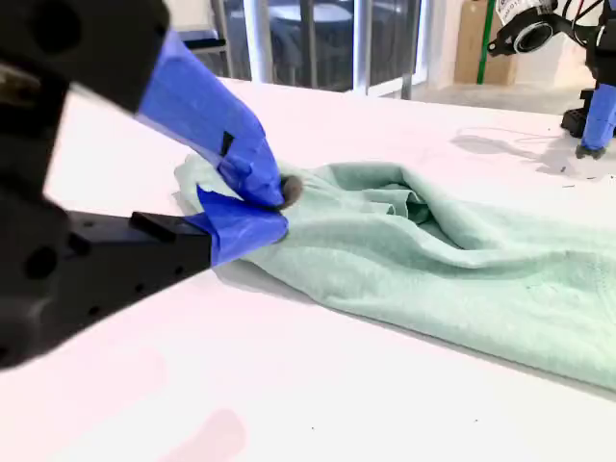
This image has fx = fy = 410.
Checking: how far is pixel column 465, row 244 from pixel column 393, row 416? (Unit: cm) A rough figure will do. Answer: Roughly 10 cm in a straight line.
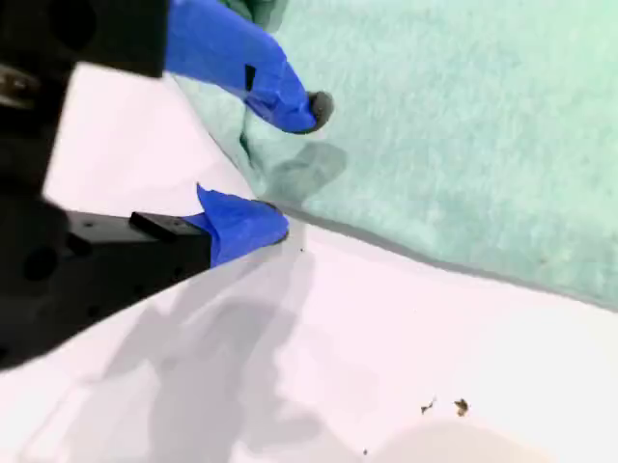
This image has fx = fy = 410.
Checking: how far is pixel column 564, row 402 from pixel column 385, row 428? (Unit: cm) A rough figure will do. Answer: Roughly 4 cm in a straight line.
